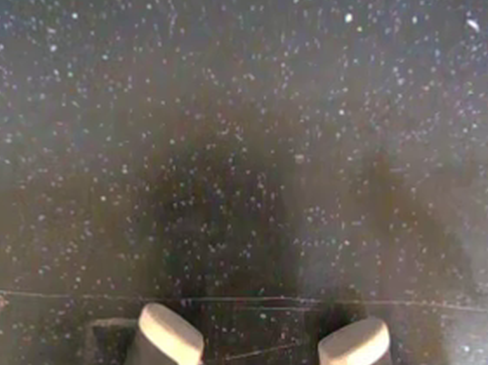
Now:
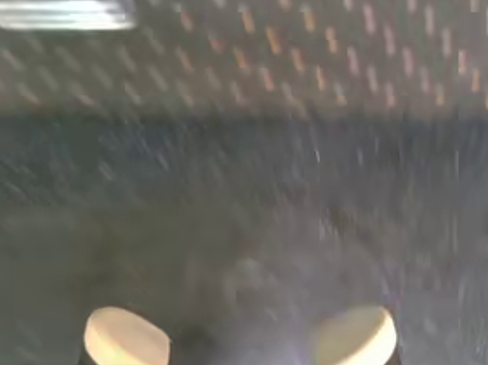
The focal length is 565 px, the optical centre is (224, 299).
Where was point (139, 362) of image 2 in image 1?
moved
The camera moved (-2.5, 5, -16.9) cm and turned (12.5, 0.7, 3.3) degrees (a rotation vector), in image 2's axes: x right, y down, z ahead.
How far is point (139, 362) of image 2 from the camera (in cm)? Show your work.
Same point in image 1: it moved, so can't triangulate
Depth by eye ≈ 7.8 cm
